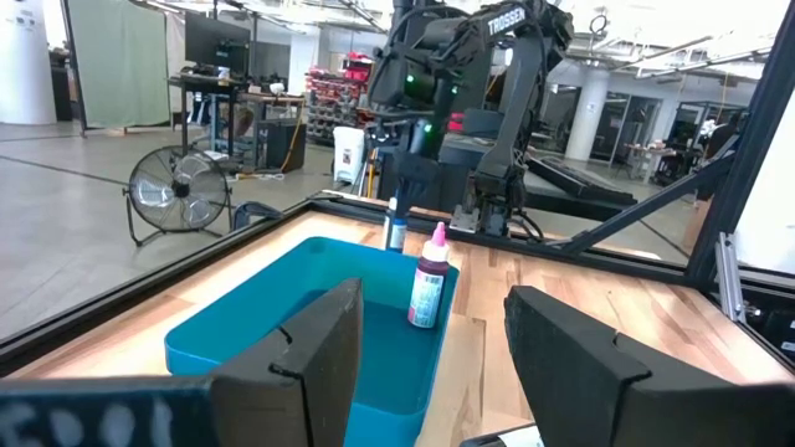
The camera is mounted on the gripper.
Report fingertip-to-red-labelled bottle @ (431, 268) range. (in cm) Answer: 30.5
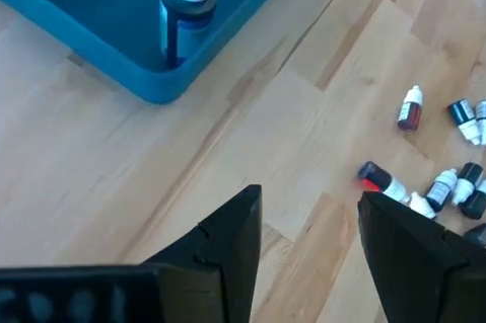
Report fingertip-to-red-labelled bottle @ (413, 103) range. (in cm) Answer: 23.6
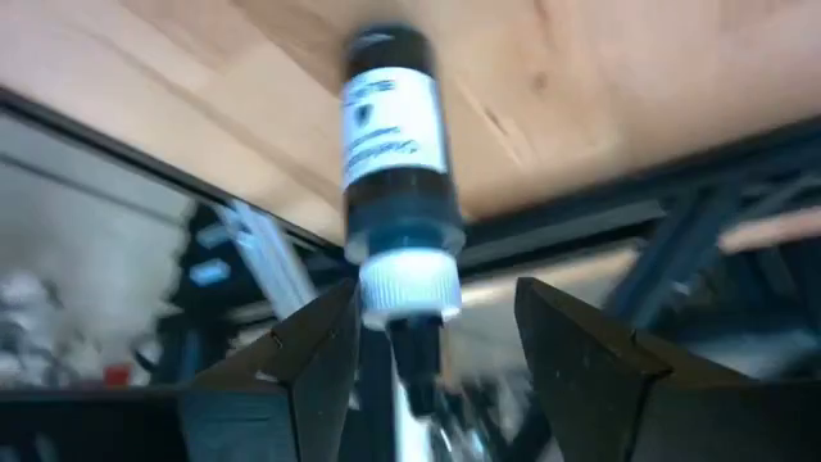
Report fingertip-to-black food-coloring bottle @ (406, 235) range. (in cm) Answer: 2.1
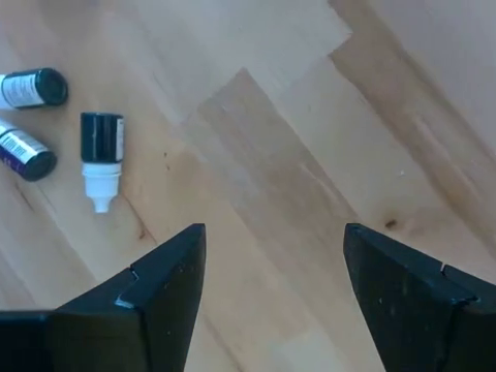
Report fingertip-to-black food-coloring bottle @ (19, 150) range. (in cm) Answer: 14.0
